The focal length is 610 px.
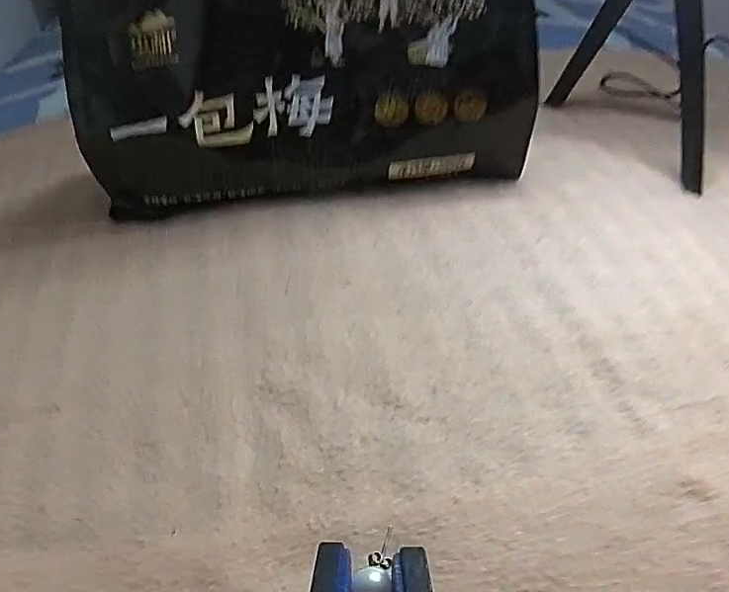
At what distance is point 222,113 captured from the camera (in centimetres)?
29.0

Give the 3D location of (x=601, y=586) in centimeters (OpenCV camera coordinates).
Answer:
(7.1, 8.4, 15.6)

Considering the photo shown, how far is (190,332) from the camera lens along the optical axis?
9.58 inches

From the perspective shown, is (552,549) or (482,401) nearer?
(552,549)

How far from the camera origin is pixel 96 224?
1.027 feet

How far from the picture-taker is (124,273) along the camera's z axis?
0.909 feet

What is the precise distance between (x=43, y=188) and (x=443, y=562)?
334 mm

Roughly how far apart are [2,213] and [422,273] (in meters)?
0.264

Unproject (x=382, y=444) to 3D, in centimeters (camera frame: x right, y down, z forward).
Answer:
(0.6, 4.9, 19.9)

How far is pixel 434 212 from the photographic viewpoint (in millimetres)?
305

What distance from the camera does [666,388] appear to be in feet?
0.699

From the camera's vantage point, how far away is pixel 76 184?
1.151ft

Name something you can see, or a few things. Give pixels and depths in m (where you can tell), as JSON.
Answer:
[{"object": "black printed bag", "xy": [305, 73], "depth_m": 0.289}, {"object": "ring-light tripod", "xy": [684, 14]}, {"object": "small white pearl earring", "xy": [369, 584], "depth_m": 0.112}, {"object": "tan blanket", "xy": [264, 399], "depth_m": 0.216}]

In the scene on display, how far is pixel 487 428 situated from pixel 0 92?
698mm

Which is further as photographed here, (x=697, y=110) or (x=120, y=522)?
(x=697, y=110)

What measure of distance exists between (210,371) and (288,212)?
110 millimetres

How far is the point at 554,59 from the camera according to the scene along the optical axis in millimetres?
501

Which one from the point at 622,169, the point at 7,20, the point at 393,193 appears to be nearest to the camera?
the point at 393,193
